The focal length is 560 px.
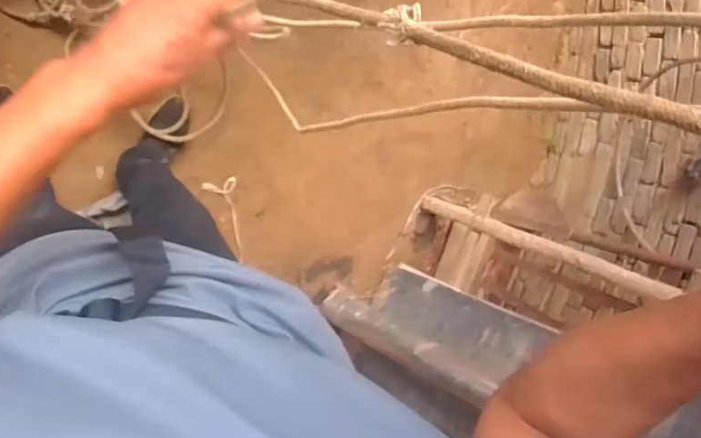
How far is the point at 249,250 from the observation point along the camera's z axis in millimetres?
1559

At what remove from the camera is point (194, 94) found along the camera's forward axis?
1.32m

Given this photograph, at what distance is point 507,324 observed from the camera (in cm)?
158.7

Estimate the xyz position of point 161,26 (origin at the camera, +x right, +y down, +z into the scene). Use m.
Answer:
(-0.121, -0.124, 0.330)

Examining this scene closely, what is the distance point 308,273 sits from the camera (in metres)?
1.66

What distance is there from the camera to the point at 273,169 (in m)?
1.50

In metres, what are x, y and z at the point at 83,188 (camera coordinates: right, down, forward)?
(-0.659, -0.062, 1.269)

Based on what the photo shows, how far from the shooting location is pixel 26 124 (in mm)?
291

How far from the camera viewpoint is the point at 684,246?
149.7 cm

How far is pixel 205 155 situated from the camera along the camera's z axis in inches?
54.20

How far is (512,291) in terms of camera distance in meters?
2.06
